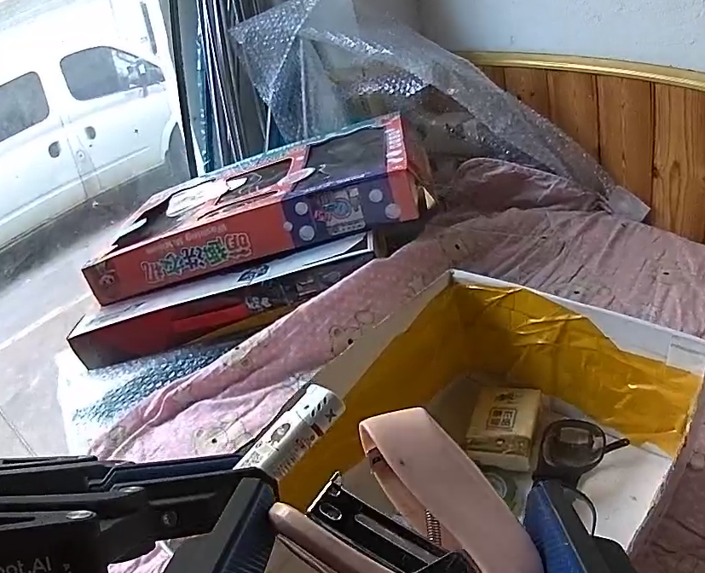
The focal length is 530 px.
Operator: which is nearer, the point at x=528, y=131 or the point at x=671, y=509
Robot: the point at x=671, y=509
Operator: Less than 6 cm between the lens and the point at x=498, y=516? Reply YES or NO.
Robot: NO
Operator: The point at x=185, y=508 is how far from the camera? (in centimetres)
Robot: about 13.8 cm
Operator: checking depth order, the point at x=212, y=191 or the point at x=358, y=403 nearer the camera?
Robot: the point at x=358, y=403
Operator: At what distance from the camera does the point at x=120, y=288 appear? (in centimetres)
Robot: about 69.1 cm
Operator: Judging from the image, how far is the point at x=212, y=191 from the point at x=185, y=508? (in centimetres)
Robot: about 74.2 cm
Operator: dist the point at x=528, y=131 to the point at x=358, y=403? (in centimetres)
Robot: about 52.8 cm
